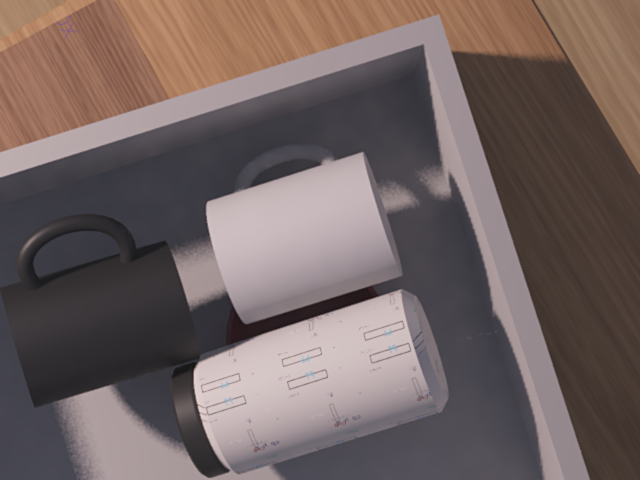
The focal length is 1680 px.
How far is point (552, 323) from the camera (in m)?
1.079
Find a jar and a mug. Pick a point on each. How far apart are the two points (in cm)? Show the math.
Jar: at (309, 386), depth ≈ 96.6 cm
Mug: at (97, 314), depth ≈ 96.5 cm
Difference in the image plane ≈ 12.9 cm
Depth difference = 96.6 − 96.5 = 0.1 cm
Total distance = √(difference in the image plane² + depth difference²) = √(12.9² + 0.1²) = 12.9 cm
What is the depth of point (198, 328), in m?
1.076
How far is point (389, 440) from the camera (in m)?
1.072
